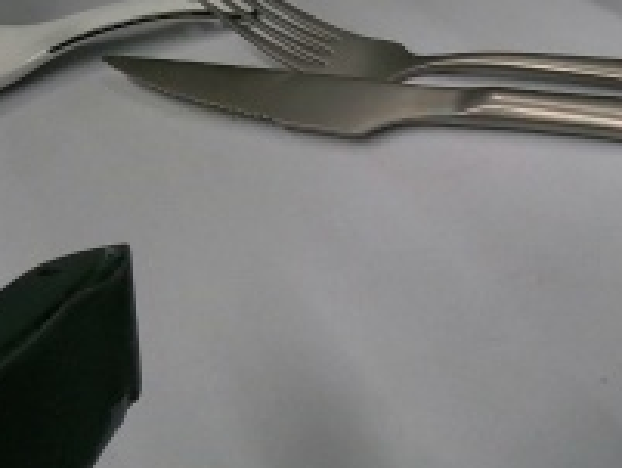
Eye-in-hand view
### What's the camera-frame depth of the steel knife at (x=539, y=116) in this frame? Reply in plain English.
The picture puts the steel knife at (x=539, y=116) at a depth of 16.3 cm.

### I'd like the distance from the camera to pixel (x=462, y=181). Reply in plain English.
In camera coordinates, pixel (x=462, y=181) has a depth of 16.3 cm.

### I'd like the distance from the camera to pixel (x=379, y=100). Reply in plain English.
Seen from the camera, pixel (x=379, y=100) lies at a depth of 18.2 cm.

